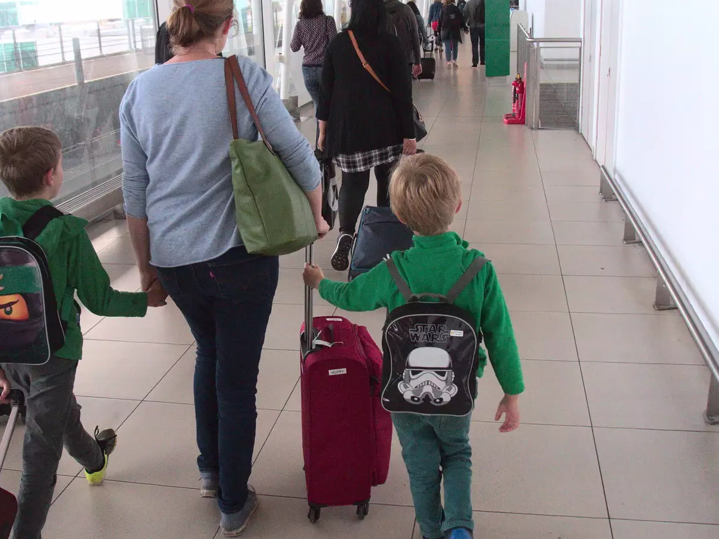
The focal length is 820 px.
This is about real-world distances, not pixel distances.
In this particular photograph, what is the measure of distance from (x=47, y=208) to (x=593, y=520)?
179 cm

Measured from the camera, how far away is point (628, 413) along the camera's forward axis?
10.1ft

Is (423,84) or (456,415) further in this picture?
(423,84)

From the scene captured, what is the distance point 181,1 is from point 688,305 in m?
2.26

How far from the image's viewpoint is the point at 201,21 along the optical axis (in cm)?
202

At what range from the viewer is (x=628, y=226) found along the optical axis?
512cm

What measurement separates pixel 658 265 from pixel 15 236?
2.79 meters

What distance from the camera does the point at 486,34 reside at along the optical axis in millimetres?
15149

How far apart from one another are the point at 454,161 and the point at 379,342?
4285mm

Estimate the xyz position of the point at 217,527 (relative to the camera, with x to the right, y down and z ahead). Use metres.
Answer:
(-0.43, 0.79, 2.48)

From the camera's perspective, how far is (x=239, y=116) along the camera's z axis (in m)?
2.07

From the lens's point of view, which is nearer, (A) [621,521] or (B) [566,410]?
(A) [621,521]

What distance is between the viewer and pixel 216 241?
212cm

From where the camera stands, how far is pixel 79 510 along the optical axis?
8.45 ft

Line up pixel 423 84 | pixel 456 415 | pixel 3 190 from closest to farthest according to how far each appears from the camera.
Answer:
pixel 456 415 → pixel 3 190 → pixel 423 84

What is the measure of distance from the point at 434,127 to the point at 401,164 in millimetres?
7869

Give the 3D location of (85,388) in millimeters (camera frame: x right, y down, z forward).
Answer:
(-1160, 503, 3429)

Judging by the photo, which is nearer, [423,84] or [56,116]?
[56,116]

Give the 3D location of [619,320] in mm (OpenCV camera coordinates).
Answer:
(1244, 245, 3972)

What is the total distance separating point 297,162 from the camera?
2.17m

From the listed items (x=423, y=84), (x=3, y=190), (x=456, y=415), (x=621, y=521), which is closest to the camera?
(x=456, y=415)

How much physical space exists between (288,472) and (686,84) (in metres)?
2.42

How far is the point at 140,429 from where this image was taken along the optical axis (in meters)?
3.07
